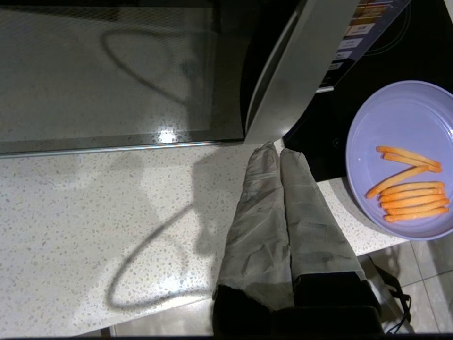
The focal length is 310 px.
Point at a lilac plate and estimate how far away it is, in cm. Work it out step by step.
Pixel: (412, 117)
Endpoints: (415, 80), (415, 239)
Size in the image = 239 - 80 = 159 px
Physical size ≈ 20.0 cm
Distance from the camera = focal length × physical size / size in the image = 310 × 20.0 / 159 = 39.0 cm
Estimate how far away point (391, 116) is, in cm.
40.4
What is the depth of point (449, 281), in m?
1.28
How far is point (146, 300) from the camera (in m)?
0.34
